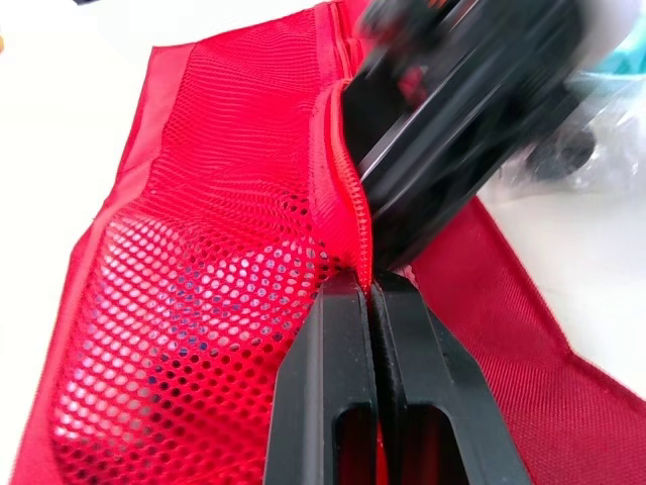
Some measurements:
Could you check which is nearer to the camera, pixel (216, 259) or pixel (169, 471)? Pixel (169, 471).
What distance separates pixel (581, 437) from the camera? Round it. 4 inches.
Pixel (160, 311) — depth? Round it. 4 inches.
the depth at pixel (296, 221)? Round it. 5 inches.
